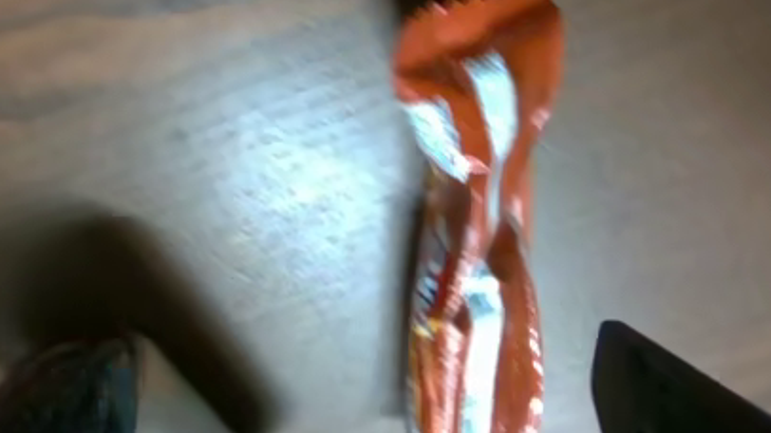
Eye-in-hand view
**Question:** lateral delta fingertips to the snack wrapper at (x=479, y=48)
Tell me briefly.
**Answer:** For the snack wrapper at (x=479, y=48): 2.7 centimeters right.

**Question:** How far does the TCP still need to travel forward to reach the level of the snack wrapper at (x=479, y=48)? Tell me briefly.
**Answer:** It's 5.7 centimeters.

